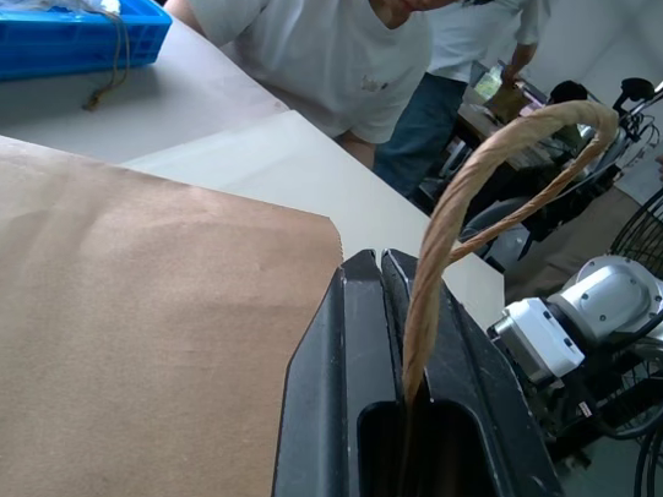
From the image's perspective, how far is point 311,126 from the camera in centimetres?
68.8

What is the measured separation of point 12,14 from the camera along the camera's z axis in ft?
1.116

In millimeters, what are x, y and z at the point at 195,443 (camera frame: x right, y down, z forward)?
(-45, 65, 159)

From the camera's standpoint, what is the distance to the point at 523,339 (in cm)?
30.7

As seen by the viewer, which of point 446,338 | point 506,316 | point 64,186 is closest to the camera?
point 446,338

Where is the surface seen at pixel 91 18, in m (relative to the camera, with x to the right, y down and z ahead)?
(-0.200, -0.192, 0.399)

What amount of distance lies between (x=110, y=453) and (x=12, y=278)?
68mm

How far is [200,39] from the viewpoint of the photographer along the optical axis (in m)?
0.674

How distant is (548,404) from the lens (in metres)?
0.328

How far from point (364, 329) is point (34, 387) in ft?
0.420

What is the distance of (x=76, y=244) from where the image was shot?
0.182 m

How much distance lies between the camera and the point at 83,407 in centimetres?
15.1

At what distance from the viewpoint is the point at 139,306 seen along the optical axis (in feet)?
0.608

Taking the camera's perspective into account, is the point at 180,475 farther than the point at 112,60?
No

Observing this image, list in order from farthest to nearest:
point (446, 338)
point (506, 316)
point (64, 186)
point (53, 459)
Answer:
point (506, 316) → point (64, 186) → point (53, 459) → point (446, 338)

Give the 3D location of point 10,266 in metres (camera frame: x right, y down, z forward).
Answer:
(-0.109, 0.006, 0.163)

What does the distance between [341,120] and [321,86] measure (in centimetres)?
9.9

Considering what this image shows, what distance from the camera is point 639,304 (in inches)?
13.14

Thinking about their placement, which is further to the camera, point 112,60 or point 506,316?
point 112,60

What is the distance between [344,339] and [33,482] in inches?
4.65

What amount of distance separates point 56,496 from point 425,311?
127 millimetres

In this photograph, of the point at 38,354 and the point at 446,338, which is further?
the point at 38,354

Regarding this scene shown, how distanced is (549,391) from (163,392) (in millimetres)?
253
